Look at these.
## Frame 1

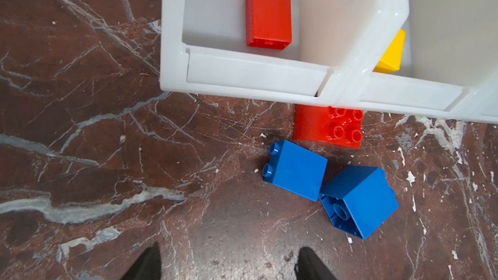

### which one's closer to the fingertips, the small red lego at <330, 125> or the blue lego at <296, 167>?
The blue lego

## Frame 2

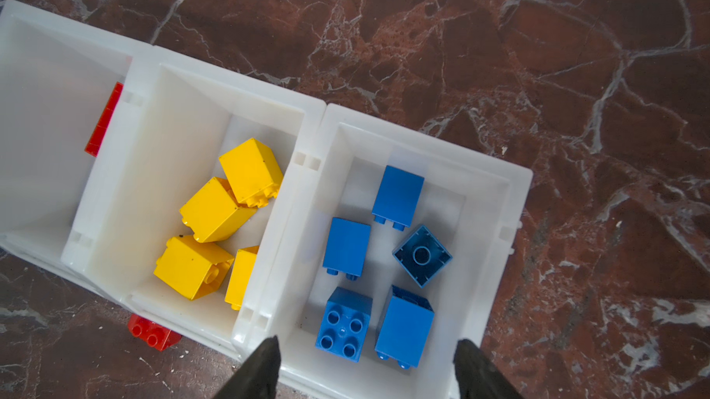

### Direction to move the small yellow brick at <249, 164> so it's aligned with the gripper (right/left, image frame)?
Right

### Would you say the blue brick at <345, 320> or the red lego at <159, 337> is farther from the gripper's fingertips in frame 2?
The red lego

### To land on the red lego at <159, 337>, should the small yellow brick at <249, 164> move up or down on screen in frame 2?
Down

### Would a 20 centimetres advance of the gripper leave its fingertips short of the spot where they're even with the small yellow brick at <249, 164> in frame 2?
Nope

